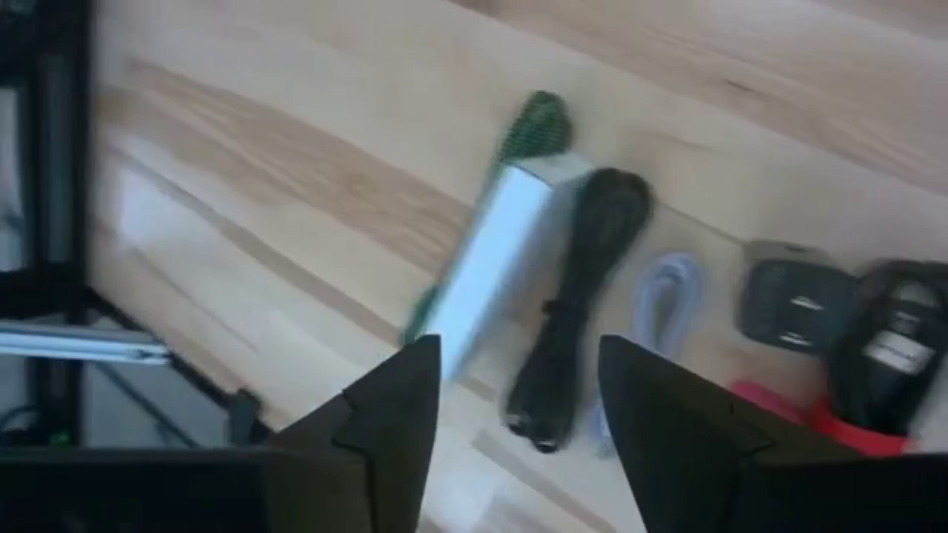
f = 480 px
The three-part move needed to put the fingertips on the white box @ (x=495, y=259) is 0.2 inches to the left, 0.1 inches up and 2.3 inches forward.
